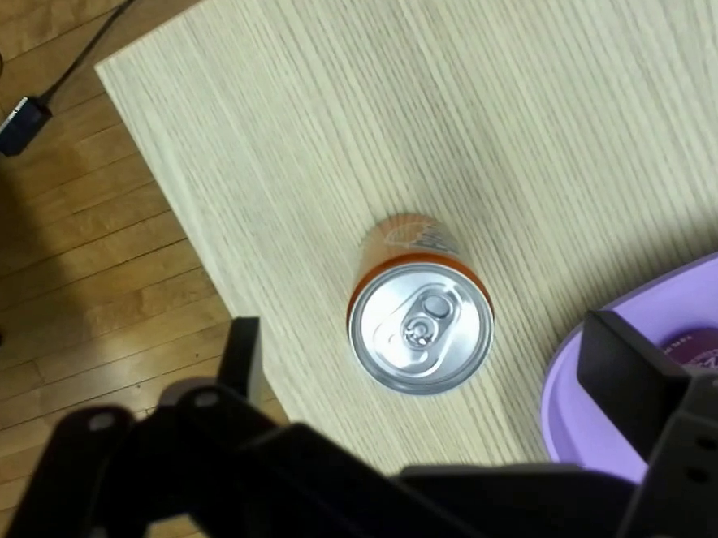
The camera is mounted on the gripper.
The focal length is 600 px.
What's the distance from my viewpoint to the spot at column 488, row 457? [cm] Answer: Approximately 35.2 centimetres.
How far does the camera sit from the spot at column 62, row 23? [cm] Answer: Close to 104.4 centimetres.
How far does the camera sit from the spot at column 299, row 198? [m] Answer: I'd estimate 0.324 metres.
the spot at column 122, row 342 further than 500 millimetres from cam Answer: Yes
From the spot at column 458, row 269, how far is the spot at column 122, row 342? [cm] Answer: Just about 107.2 centimetres.
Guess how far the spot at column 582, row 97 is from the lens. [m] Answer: Roughly 0.305 metres from the viewpoint.
